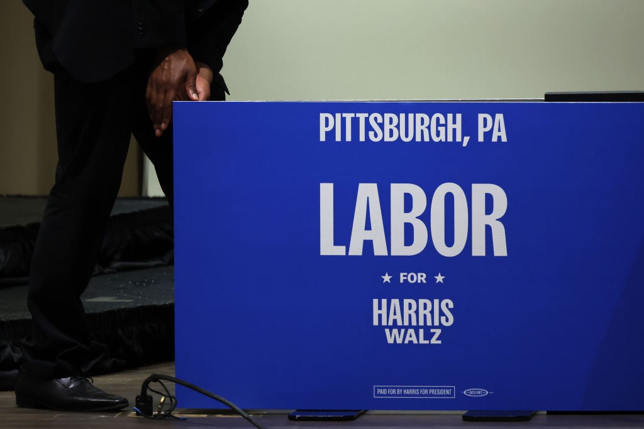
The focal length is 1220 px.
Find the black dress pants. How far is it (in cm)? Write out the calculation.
Location: (84, 211)
Endpoints: (46, 376), (141, 52)
Apparent size = sqrt((141 - 46)^2 + (376 - 52)^2) = 338 px
Physical size ≈ 85.0 cm
Distance from the camera = focal length * physical size / apparent size = 1220 * 85.0 / 338 = 306.8 cm
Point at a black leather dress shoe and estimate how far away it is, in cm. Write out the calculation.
Location: (64, 395)
Endpoints: (16, 389), (127, 404)
Apparent size = sqrt((127 - 16)^2 + (404 - 389)^2) = 112 px
Physical size ≈ 28.2 cm
Distance from the camera = focal length * physical size / apparent size = 1220 * 28.2 / 112 = 307.2 cm
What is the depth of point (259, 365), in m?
2.903
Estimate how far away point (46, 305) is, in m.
3.043
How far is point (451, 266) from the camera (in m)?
2.885
